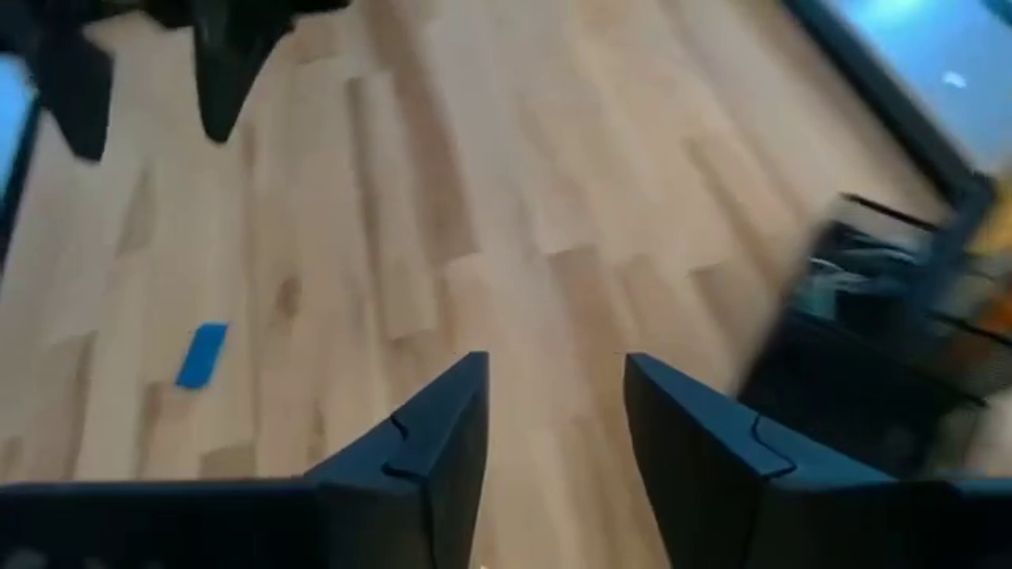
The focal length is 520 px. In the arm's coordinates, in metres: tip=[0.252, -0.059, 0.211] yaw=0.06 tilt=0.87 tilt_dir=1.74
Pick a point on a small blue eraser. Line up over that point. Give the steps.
Small blue eraser: pixel (209, 337)
Going straight down, the gripper lands at: (585, 495)
Error right in the picture ≈ -0.267 m
Error up in the picture ≈ 0.111 m
Picture right, in the arm's axes = (cos(yaw), sin(yaw)) = (cos(0.06), sin(0.06)) = (0.998, 0.060)
Picture up, in the arm's axes = (-sin(yaw), cos(yaw)) = (-0.060, 0.998)
Move = error right × picture right + error up × picture up = -0.267 × (0.998, 0.060) + 0.111 × (-0.060, 0.998) = (-0.273, 0.095) m
New position = tip + move = (0.252, -0.059) + (-0.273, 0.095) = (-0.021, 0.036) m
Length of the move = √((-0.273)² + 0.095²) = 0.289 m
Lined up before the move (within 0.02 m)? 0.289 ≥ 0.02, so no
